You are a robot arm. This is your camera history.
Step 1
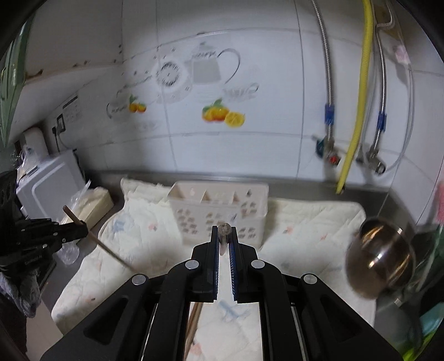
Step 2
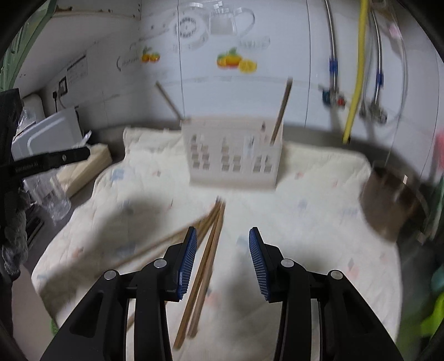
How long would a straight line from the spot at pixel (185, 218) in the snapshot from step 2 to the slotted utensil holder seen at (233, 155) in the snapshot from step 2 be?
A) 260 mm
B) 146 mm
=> B) 146 mm
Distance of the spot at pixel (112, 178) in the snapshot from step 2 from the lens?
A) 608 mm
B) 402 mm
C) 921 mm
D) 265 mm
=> B) 402 mm
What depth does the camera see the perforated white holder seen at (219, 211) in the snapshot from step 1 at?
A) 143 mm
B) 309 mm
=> B) 309 mm
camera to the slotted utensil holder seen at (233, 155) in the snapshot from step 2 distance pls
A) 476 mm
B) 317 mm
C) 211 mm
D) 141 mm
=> B) 317 mm
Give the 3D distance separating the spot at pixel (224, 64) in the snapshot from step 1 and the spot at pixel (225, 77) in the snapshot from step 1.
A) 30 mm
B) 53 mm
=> A) 30 mm
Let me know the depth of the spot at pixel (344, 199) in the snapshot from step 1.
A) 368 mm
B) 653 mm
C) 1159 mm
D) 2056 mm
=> A) 368 mm
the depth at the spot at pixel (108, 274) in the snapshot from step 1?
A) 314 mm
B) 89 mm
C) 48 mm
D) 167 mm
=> A) 314 mm
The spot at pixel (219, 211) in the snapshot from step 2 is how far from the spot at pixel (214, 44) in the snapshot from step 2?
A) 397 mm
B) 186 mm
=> A) 397 mm
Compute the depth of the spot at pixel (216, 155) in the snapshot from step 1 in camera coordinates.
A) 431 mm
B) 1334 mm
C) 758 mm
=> A) 431 mm
